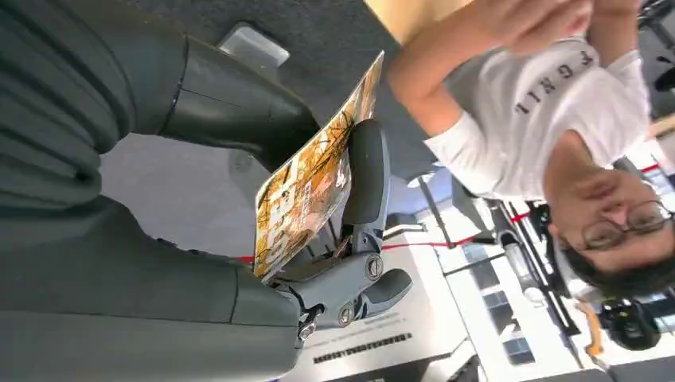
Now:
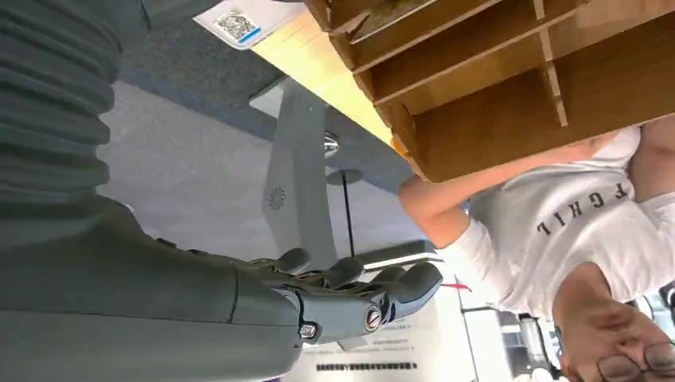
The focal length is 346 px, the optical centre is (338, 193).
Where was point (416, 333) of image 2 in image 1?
[403, 305]
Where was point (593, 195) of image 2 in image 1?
[561, 67]
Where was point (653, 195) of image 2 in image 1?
[615, 56]
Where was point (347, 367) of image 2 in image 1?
[344, 353]
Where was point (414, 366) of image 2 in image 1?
[408, 336]
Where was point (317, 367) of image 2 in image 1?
[315, 360]
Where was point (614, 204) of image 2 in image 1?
[583, 72]
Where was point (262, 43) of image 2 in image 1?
out of view
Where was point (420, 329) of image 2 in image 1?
[407, 301]
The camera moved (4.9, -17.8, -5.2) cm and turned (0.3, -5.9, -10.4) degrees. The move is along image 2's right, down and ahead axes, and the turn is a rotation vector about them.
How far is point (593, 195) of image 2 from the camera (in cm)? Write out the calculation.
In image 1: (561, 67)
Lens distortion: small
With the camera's turn undone = (561, 67) rotated by (-0.3, 5.9, 10.4) degrees = (636, 108)
Shift in y = 108 - 195 = -87 px
Pixels from centre = 108 - 193 = -85 px
Depth = (focal length × move down - pixels from centre × move ahead) / shift = (346 × (-17.8) - (-85) × (-5.2)) / (-87) = (-6158.8 - 442) / (-87) = -6600.8 / (-87) = 75.9 cm
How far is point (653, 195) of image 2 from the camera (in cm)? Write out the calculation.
In image 1: (615, 56)
Lens distortion: small
With the camera's turn undone = (615, 56) rotated by (-0.3, 5.9, 10.4) degrees = (701, 105)
Shift in y = 105 - 195 = -90 px
Pixels from centre = 105 - 193 = -88 px
Depth = (focal length × move down - pixels from centre × move ahead) / shift = (346 × (-17.8) - (-88) × (-5.2)) / (-90) = (-6158.8 - 457.6) / (-90) = -6616.4 / (-90) = 73.5 cm
